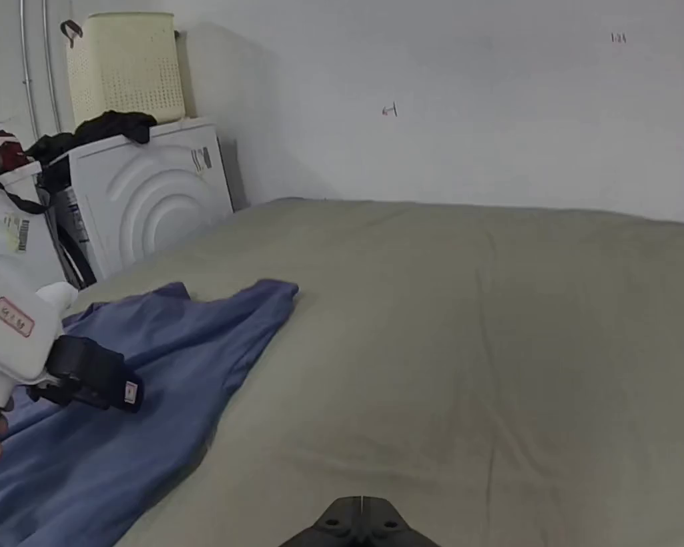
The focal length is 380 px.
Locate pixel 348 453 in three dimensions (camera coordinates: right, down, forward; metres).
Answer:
(0.004, 0.127, 0.248)

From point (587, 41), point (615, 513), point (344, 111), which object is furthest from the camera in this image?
point (344, 111)

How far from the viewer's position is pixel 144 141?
3.184 feet

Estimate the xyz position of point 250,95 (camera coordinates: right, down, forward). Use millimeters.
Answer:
(-328, -644, 1264)

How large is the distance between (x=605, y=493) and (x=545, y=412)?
0.084 metres

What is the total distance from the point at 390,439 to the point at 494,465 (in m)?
0.078

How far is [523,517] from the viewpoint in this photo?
174 mm

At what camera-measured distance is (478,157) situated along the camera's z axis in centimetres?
97.5

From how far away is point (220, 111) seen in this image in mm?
1353

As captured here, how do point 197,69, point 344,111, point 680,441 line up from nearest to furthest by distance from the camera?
point 680,441
point 344,111
point 197,69

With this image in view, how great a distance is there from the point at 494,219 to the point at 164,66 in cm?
126.8

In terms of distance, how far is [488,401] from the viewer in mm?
271

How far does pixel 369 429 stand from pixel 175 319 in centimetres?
32.1

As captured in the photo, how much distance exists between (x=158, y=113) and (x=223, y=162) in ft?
1.083

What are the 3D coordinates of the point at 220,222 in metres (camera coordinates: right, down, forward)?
(-0.348, -0.153, 1.061)

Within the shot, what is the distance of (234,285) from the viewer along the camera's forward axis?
23.00 inches

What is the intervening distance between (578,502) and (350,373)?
22.0 centimetres

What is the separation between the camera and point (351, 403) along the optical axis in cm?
29.8

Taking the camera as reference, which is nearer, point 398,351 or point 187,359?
point 398,351

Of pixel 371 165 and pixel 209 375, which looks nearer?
pixel 209 375

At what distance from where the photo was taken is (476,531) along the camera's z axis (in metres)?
0.173

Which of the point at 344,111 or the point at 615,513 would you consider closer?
the point at 615,513

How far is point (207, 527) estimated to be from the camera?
20.1cm
